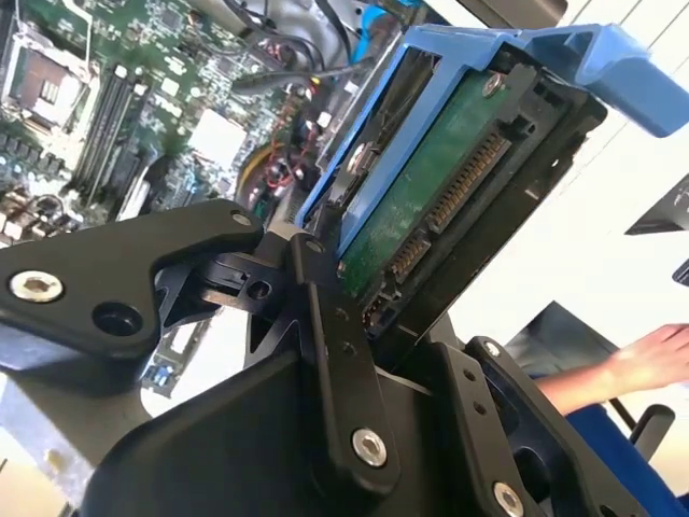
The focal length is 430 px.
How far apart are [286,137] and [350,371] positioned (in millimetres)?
343

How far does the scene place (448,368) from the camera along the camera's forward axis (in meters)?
0.098

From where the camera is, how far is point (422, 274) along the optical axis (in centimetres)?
10.4

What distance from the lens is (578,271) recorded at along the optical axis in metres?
0.557

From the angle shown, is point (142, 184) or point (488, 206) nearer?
point (488, 206)

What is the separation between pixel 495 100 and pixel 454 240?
0.106ft

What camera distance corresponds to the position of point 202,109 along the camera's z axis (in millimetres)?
428

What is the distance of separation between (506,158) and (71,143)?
1.584 feet

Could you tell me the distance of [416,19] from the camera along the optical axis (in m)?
0.243

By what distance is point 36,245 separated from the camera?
0.233 feet

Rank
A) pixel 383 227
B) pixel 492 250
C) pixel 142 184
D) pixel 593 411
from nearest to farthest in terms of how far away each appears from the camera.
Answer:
pixel 492 250 < pixel 383 227 < pixel 142 184 < pixel 593 411

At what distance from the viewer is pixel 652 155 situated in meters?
0.474

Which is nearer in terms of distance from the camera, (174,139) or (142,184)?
(142,184)

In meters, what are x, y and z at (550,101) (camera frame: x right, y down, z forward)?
(0.043, -0.032, 0.087)

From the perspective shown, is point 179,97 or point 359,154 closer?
point 359,154

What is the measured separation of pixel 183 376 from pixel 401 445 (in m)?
0.428

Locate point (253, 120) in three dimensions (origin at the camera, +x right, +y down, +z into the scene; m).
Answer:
(-0.091, -0.139, 0.434)

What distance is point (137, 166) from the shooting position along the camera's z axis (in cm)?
45.4

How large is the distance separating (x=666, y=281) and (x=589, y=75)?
2.366ft

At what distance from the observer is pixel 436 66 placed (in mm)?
124

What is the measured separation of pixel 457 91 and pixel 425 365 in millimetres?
71

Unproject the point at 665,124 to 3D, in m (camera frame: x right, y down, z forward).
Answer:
(0.059, -0.024, 0.077)

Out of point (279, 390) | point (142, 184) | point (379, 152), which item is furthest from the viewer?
point (142, 184)
